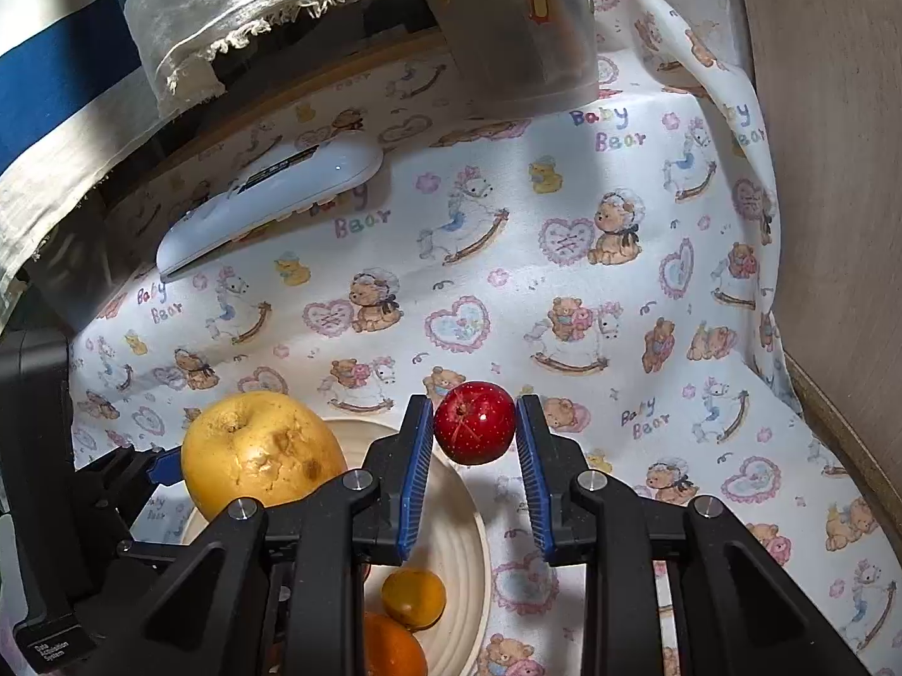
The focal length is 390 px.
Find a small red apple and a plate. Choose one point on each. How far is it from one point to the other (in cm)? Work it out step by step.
Small red apple: at (474, 422), depth ≈ 11.0 cm
Plate: at (468, 518), depth ≈ 15.4 cm
Gap across the image ≈ 6.1 cm
Depth gap = 15.4 − 11.0 = 4.4 cm
Distance = √(gap across the image² + depth gap²) = √(6.1² + 4.4²) = 7.5 cm
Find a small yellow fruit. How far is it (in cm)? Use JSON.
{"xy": [414, 597], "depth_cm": 12.2}
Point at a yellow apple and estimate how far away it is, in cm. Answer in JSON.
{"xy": [262, 455], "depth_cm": 14.1}
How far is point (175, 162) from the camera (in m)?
0.244
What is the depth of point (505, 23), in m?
0.147
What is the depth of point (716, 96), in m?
0.148
